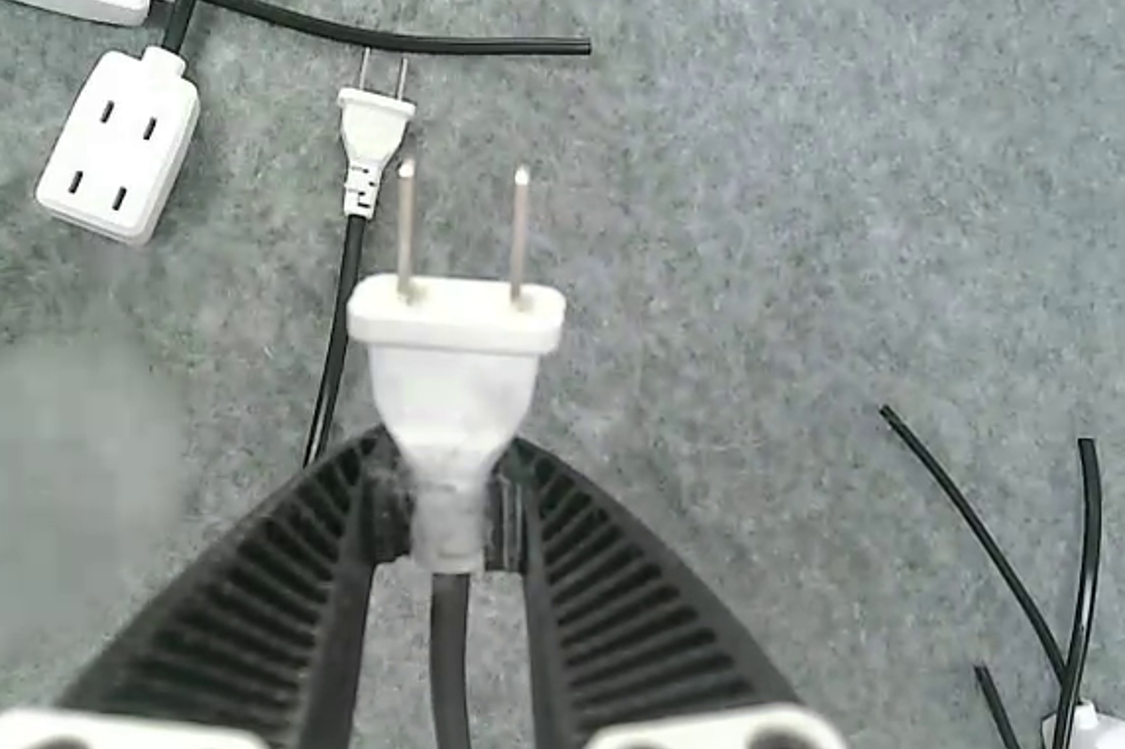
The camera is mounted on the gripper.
Camera-relative depth: does the outlet socket move closer or farther to get to the white two-prong plug? Return JSON. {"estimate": "closer"}
To get to the white two-prong plug in this view, which way must the outlet socket slide, left or right? Return JSON. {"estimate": "right"}
Toward the white two-prong plug in the image: is the outlet socket moved up or down? Return JSON. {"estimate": "down"}
